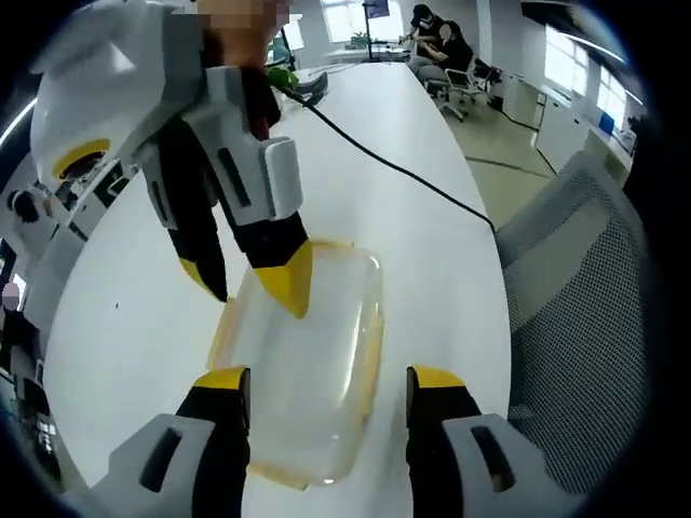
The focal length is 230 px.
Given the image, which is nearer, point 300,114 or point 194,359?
point 194,359

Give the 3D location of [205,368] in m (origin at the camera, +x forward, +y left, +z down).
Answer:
(0.202, 0.146, 0.118)

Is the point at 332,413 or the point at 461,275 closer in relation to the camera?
the point at 332,413

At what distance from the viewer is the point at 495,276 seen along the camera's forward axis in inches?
8.49

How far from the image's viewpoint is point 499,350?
0.172 meters

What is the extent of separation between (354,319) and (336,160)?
28.4cm

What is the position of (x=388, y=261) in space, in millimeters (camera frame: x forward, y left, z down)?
(247, -54, 0)

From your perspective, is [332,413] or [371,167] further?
[371,167]

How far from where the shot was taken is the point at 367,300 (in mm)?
225

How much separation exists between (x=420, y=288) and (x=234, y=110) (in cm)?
21.8

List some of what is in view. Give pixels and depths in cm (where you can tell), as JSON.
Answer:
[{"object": "clear plastic food container", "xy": [324, 362]}, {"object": "white table", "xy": [431, 269], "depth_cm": 23.4}, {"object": "black cable", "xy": [401, 169]}, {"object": "grey mesh chair", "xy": [582, 302]}]

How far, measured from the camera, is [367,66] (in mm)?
1025

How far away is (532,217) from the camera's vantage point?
7.61 inches

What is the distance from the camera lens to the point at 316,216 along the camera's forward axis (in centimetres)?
30.0

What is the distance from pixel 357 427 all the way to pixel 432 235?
0.730ft

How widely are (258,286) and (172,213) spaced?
15.9cm

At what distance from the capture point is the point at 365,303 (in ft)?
0.732

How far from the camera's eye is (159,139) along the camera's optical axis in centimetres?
7.5
